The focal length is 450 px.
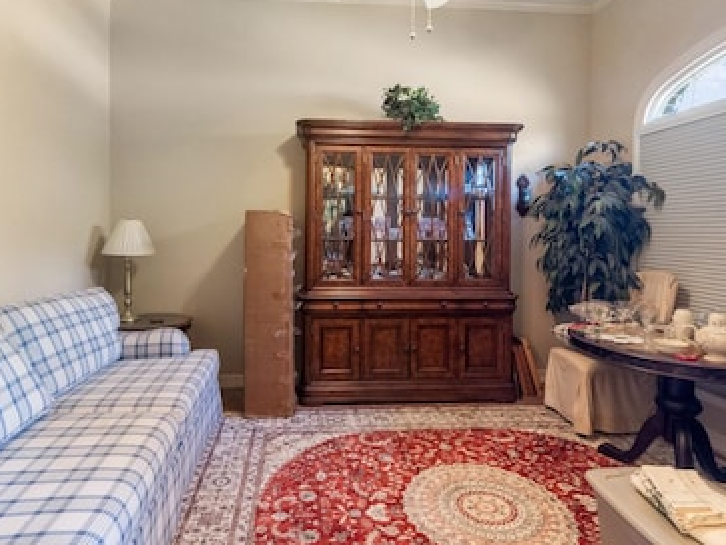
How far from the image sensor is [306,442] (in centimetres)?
279

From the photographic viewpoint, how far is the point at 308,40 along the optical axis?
11.4 ft

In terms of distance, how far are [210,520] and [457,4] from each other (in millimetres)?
3954

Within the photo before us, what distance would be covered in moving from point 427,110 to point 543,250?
1.57 meters

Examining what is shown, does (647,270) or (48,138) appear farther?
(647,270)

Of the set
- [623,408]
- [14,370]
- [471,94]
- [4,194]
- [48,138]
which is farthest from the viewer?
[471,94]

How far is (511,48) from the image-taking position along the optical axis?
377cm

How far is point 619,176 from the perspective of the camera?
10.8 ft

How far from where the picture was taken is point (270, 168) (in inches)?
140

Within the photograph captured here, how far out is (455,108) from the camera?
12.3 ft

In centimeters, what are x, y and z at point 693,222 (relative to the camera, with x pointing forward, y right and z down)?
(302, 207, -34)

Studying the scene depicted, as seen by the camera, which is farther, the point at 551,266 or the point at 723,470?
the point at 551,266

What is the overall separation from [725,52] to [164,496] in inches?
150

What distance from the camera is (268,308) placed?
3.07 metres

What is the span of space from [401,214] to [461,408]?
1.47m

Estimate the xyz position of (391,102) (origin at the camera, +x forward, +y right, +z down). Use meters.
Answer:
(3.28, 0.19, -1.28)

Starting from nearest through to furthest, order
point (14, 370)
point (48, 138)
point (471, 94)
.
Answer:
point (14, 370) < point (48, 138) < point (471, 94)

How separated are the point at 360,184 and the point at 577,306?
171 cm

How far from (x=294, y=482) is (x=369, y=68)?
304cm

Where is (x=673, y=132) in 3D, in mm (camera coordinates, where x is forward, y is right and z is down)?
(3114, 2040, -955)

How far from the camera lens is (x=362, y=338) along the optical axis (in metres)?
3.38

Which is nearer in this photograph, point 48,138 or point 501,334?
point 48,138

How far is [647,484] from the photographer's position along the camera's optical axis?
5.36 feet
